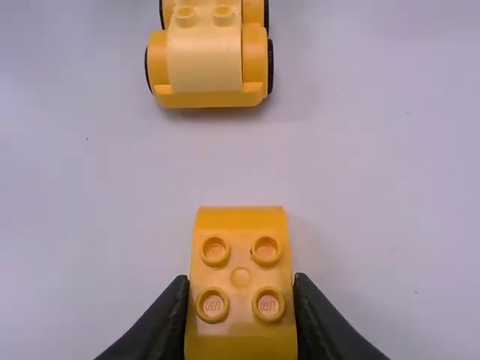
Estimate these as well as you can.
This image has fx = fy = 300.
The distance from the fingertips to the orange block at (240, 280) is 1 centimeter.
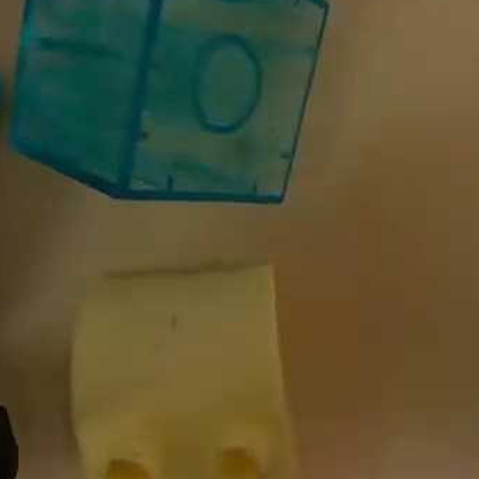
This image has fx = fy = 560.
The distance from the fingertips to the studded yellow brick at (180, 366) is 2 centimeters.
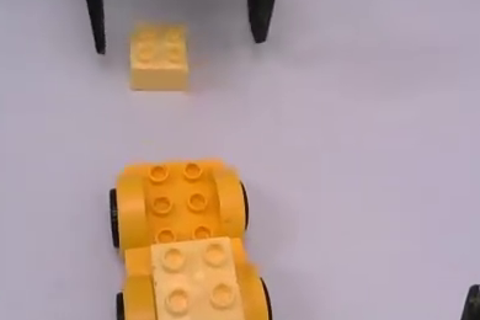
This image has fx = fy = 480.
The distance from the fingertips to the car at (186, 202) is 12 centimeters.
